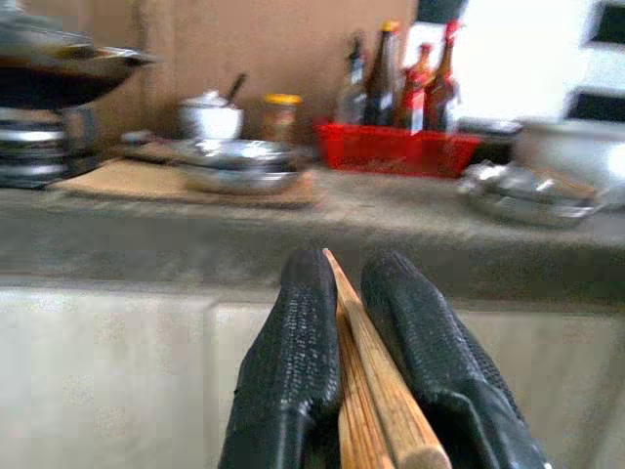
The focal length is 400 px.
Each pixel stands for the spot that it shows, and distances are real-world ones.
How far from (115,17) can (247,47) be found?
26.0 centimetres

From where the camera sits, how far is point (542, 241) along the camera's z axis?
409 millimetres

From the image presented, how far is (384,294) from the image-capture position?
0.08 meters

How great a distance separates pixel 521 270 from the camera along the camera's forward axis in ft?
1.37

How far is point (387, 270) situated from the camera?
8.1 centimetres

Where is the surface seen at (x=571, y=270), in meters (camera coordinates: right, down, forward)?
(0.280, 0.040, 0.422)

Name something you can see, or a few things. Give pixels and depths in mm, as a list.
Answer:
- chopsticks [370, 392]: 61 mm

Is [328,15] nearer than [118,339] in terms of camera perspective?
No

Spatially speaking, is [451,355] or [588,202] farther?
[588,202]

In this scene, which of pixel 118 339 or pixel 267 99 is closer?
pixel 118 339

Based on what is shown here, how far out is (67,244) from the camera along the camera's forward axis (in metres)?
0.37

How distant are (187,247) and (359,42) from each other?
514 millimetres

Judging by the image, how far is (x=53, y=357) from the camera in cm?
41.0

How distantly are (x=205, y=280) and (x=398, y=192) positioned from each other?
12.10 inches

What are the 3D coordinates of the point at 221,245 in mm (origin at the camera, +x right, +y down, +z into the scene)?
(-84, 13, 380)

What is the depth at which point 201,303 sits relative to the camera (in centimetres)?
39.9

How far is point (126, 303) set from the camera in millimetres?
395

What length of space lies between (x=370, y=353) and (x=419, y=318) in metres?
0.01
